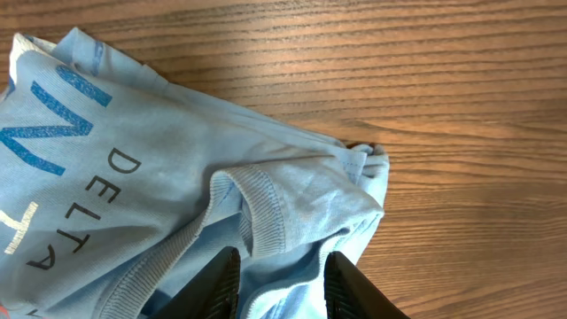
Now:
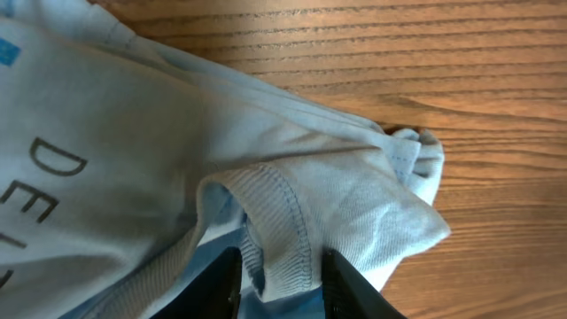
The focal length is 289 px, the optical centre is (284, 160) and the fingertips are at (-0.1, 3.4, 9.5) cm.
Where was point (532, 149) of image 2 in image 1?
[468, 160]
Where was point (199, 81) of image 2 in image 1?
[211, 112]
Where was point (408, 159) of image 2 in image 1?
[358, 164]
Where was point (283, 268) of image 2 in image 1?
[265, 234]
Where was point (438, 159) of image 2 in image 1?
[383, 165]
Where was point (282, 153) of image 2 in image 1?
[265, 159]
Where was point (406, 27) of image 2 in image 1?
[357, 72]
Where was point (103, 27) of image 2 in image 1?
[149, 78]
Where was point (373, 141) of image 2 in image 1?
[332, 152]
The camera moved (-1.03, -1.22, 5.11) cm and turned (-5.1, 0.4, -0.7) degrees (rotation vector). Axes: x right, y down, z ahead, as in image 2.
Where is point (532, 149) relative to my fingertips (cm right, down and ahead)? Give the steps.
In image 1: (468, 160)
Lens distortion: small
Corrected for the turn = (468, 160) rotated by (5.1, -0.4, 0.7) degrees = (466, 137)
Shift in x = 466 − 532 = -66 px
Pixels from centre = 466 − 284 = 182 px
Depth = (focal length × move right − pixels from centre × move ahead) / shift = (289 × (-1.03) − 182 × 5.11) / (-66) = (-297.67 − 930.02) / (-66) = -1227.69 / (-66) = 18.6 cm
Right of the camera ≈ 16.2 cm
Down from the camera ≈ -0.7 cm
Offset = (right, down, depth) − fingertips = (16.2, -0.7, 18.6) − (-0.1, 3.4, 9.5) = (16.3, -4.1, 9.1) cm
If I closed now, would that point be between the fingertips? no
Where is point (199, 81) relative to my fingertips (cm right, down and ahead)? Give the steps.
In image 1: (211, 112)
Lens distortion: small
Corrected for the turn = (211, 112) rotated by (5.1, -0.4, 0.7) degrees = (208, 84)
Shift in x = 208 − 199 = 9 px, too small to triangulate
Depth by eye ≈ 12.5 cm
Right of the camera = (x − centre x) × depth / focal length = (199 − 284) × 12.5 / 289 = -3.7 cm
Down from the camera = (y − centre y) × depth / focal length = (81 − 160) × 12.5 / 289 = -3.4 cm
Offset = (right, down, depth) − fingertips = (-3.7, -3.4, 12.5) − (-0.1, 3.4, 9.5) = (-3.6, -6.8, 3.0) cm
If I closed now, would that point be between the fingertips? no
